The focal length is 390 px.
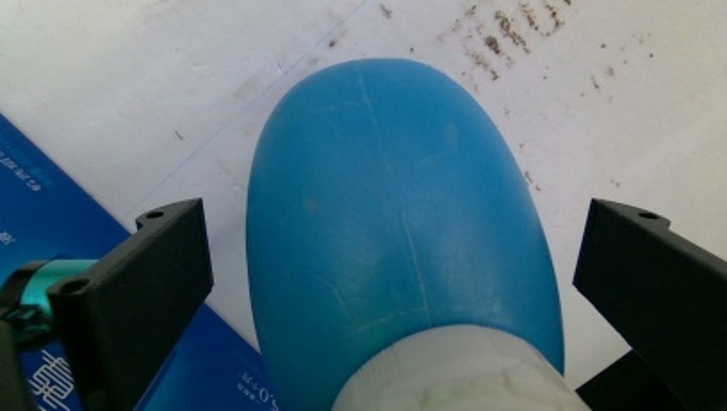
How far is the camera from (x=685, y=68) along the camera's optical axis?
0.23m

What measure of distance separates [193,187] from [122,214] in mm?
42

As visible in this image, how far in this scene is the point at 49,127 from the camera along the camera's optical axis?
0.631 ft

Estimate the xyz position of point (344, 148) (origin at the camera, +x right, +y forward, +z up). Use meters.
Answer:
(-0.003, 0.057, 0.008)

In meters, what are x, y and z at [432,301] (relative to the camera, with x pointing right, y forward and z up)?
(0.009, 0.050, -0.013)

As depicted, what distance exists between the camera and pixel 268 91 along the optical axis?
7.95 inches

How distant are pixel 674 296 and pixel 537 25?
0.18m

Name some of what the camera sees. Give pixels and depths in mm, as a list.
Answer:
- bottle (400, 196): 54 mm

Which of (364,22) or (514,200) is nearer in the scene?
(514,200)

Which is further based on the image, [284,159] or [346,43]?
[346,43]

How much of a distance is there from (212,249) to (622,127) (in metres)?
0.25

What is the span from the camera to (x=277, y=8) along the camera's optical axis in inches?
7.55

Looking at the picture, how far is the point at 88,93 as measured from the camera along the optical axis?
19.1cm

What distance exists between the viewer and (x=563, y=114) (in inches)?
8.92

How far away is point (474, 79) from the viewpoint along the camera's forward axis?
0.704 feet

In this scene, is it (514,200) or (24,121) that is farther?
(24,121)

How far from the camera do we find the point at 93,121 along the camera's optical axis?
0.638ft
